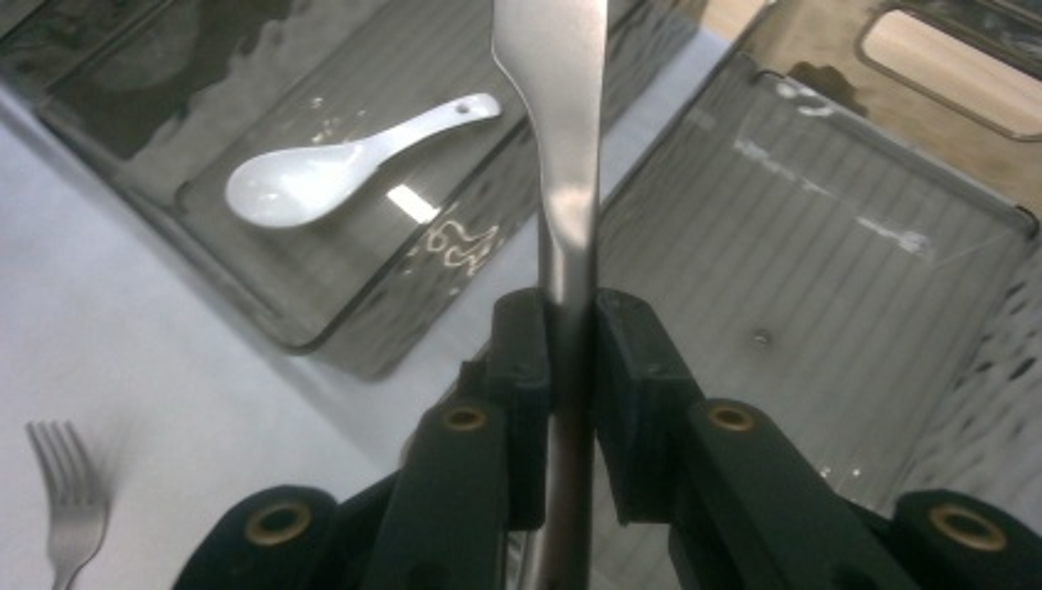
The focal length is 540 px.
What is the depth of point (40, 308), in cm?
25.6
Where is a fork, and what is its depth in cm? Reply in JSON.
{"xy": [77, 507], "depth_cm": 22.6}
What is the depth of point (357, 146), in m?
0.256
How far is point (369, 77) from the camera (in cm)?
28.6
